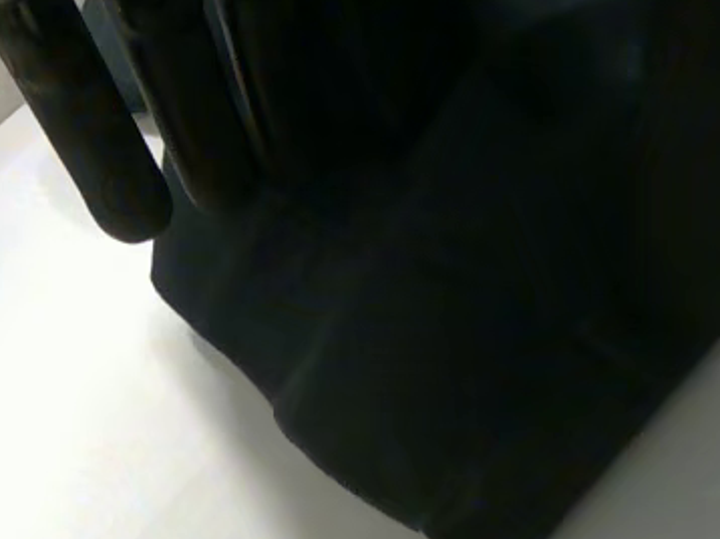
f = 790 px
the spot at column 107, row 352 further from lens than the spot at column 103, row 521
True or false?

True

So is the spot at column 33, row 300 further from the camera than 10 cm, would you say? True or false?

True

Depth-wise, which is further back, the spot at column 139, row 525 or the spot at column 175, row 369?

The spot at column 175, row 369, by depth.

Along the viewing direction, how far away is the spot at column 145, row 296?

23.5 cm, roughly.

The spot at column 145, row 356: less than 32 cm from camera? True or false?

True

